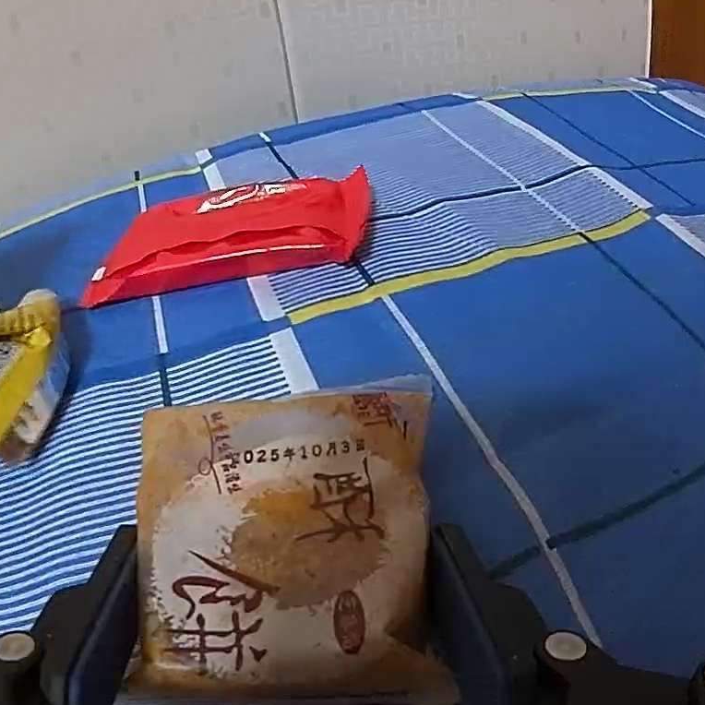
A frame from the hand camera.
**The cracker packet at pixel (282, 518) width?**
5.7 centimeters.

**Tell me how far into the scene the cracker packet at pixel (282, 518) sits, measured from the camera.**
11.0 centimeters.

